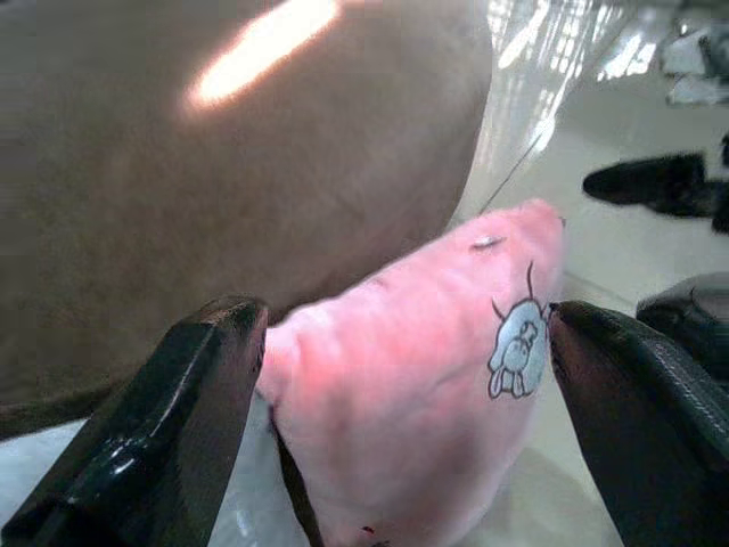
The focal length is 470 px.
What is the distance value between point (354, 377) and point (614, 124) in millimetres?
909

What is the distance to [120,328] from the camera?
10.52 inches

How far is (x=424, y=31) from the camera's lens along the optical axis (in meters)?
0.42

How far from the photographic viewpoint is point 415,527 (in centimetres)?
40.8

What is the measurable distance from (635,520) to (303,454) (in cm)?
25.7

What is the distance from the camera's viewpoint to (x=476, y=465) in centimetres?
37.8

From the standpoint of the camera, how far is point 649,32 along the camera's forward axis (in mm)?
1117

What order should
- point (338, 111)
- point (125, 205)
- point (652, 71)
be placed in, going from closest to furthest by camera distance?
point (125, 205), point (338, 111), point (652, 71)

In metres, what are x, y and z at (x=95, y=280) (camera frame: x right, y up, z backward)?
(-0.157, -0.004, -0.269)

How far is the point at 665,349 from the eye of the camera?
7.3 centimetres

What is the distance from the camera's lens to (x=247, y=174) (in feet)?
1.00

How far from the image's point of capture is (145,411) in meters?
0.06

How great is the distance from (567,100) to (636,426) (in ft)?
3.50

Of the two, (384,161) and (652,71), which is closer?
(384,161)

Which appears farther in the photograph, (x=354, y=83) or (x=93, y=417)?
(x=354, y=83)

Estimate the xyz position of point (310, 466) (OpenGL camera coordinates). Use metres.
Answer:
(-0.038, -0.131, -0.314)

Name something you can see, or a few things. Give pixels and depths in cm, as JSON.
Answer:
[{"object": "pillow", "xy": [399, 388], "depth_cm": 29.4}]

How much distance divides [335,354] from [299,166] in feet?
0.43
